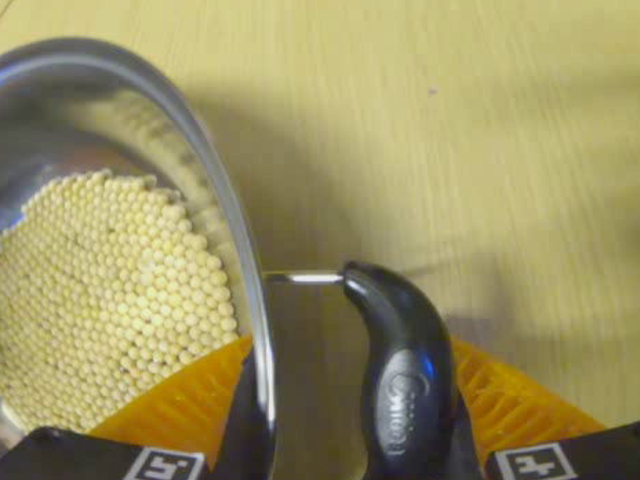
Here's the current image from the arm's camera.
Checking: how far is pixel <237, 450> from my camera right now in cm? Answer in a sentence. The depth is 8.9 centimetres.
How far is the pot at <10, 140> from where the picture was taken in cm? Tell me briefly. 19.5 centimetres from the camera.
Can you tell how far pixel <200, 413> is from the camera in cm? Answer in a sentence. I'd say 10.2 centimetres.
